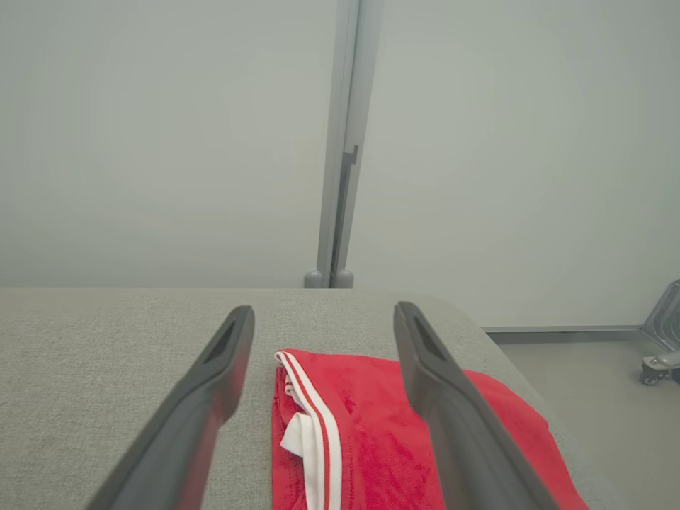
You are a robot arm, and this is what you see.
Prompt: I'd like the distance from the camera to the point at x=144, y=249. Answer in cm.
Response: 66.2 cm

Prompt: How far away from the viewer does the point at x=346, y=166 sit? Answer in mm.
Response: 642 mm

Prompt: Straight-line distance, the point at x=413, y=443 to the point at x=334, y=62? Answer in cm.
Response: 54.3 cm

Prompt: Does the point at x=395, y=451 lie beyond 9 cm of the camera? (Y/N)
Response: Y

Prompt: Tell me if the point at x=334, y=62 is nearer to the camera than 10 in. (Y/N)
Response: N

